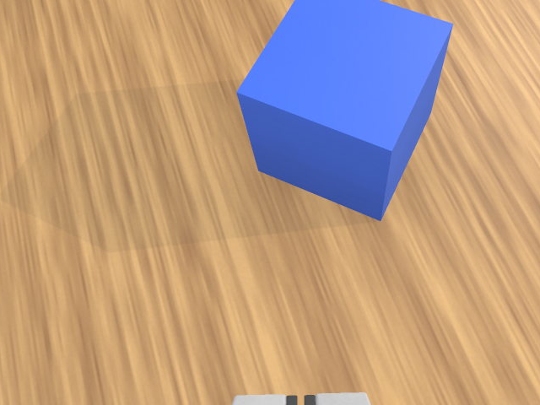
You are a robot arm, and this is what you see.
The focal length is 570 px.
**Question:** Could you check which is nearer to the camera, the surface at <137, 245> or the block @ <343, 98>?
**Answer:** Weighing the surface at <137, 245> against the block @ <343, 98> for camera distance, the nearer is the block @ <343, 98>.

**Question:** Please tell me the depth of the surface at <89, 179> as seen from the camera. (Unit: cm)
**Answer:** The camera sees the surface at <89, 179> at a depth of 16.2cm.

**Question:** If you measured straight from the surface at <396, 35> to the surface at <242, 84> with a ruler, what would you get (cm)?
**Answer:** Taking depth into account, the surface at <396, 35> and the surface at <242, 84> are 3.6cm apart.

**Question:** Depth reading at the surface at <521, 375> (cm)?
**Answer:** Seen from the camera, the surface at <521, 375> lies at a depth of 12.7cm.

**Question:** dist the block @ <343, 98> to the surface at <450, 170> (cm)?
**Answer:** The block @ <343, 98> and the surface at <450, 170> sit about 4.6cm from each other.

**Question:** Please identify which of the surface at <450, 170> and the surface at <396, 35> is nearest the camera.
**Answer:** Between the surface at <450, 170> and the surface at <396, 35>, the one more in the foreground is the surface at <396, 35>.

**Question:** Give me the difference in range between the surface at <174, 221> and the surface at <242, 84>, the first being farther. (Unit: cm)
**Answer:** The front-to-back separation from the surface at <242, 84> back to the surface at <174, 221> is 2.8cm.

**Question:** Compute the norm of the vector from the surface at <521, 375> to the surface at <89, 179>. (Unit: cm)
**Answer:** Going straight from the surface at <521, 375> to the surface at <89, 179> covers 12.2cm.

